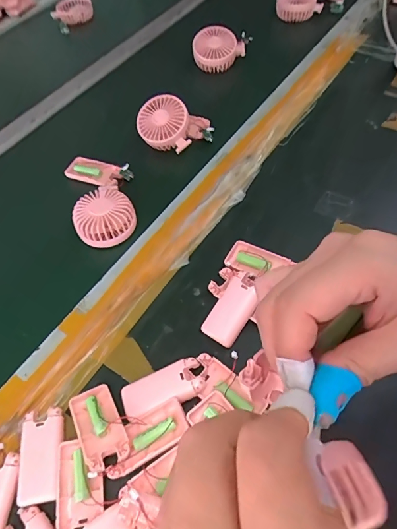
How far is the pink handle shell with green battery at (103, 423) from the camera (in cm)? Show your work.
Edge pixels: (91, 388), (120, 461)
Physical size ≈ 8.5 cm
Size in pixels = sqrt((120 - 91)^2 + (461 - 388)^2) = 79 px
Focal length ≈ 380 px
Distance from the camera = focal length * physical size / size in pixels = 380 * 8.5 / 79 = 40.9 cm
